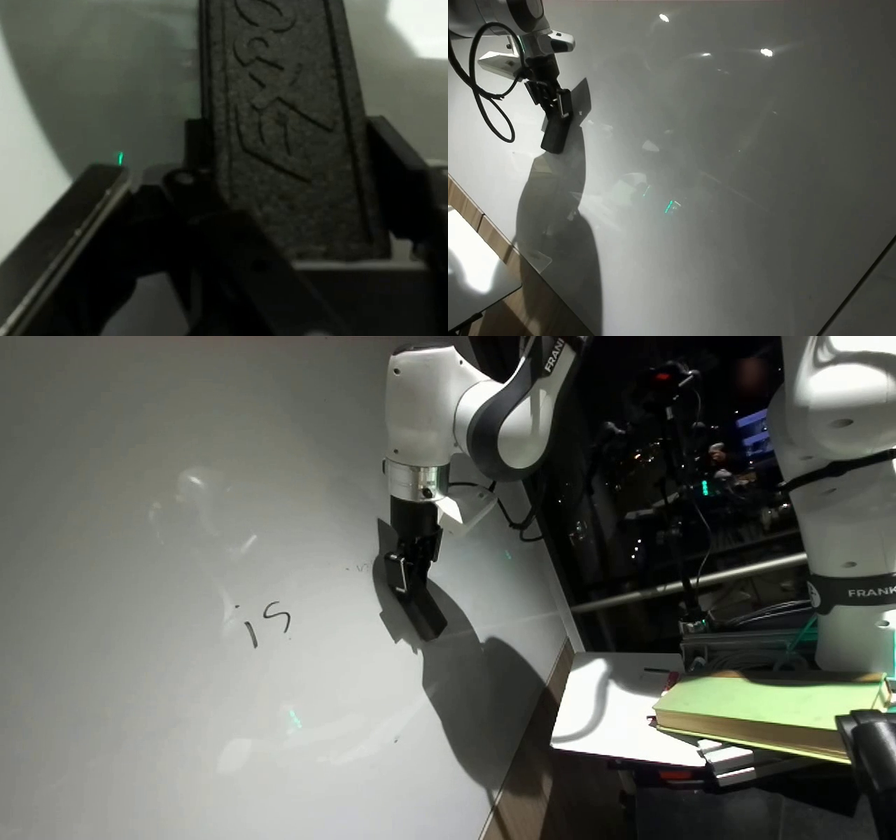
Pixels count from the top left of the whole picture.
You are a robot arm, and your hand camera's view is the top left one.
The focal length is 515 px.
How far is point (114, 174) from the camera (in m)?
0.122
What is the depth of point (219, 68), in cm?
16.2
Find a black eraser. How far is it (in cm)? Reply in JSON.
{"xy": [283, 84], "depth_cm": 15.9}
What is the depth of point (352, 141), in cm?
14.9
